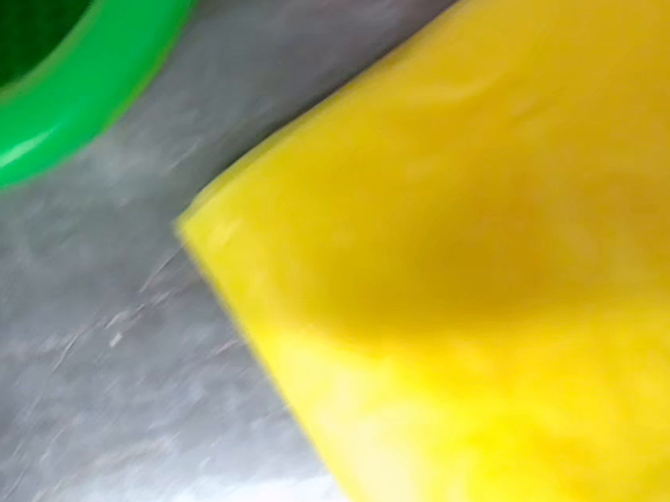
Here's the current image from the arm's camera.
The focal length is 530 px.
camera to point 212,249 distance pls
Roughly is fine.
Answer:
0.19 m
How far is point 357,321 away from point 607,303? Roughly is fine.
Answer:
0.08 m
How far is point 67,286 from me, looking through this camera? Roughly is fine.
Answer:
0.19 m
